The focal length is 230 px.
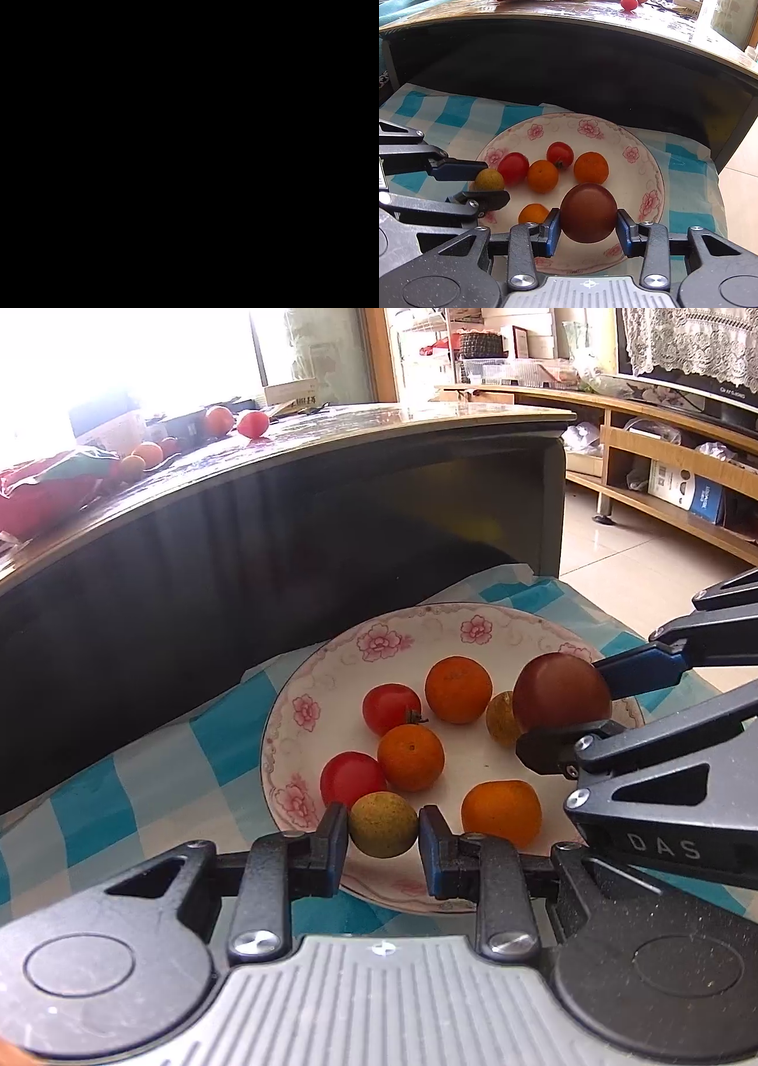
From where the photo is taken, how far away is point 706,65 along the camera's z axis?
192 millimetres

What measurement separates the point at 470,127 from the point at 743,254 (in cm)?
30.8

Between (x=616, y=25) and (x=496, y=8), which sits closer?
(x=616, y=25)

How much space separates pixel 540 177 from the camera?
202mm

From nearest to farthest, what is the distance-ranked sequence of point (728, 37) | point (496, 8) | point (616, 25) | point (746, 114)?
1. point (616, 25)
2. point (746, 114)
3. point (496, 8)
4. point (728, 37)

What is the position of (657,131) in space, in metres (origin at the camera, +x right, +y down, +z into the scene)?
(0.115, -0.030, 0.278)

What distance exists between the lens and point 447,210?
4.34 inches

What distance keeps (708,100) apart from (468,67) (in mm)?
317

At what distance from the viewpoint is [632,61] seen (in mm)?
222

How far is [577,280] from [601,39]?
22.0 cm

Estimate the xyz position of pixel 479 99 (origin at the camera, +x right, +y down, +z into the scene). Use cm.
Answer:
(-13.0, -7.9, 30.6)

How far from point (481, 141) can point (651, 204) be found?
0.686ft

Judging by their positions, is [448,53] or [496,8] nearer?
[496,8]

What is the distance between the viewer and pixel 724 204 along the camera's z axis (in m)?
0.535

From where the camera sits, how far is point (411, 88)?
1.104 ft

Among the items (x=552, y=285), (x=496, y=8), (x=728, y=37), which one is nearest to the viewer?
(x=552, y=285)

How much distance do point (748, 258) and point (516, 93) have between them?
30.0 centimetres

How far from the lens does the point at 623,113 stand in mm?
275

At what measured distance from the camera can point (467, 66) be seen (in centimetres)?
28.1

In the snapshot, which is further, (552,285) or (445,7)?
(445,7)

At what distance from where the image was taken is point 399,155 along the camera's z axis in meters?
0.114

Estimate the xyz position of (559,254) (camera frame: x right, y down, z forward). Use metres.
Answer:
(-0.008, 0.079, 0.168)

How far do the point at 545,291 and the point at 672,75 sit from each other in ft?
0.783
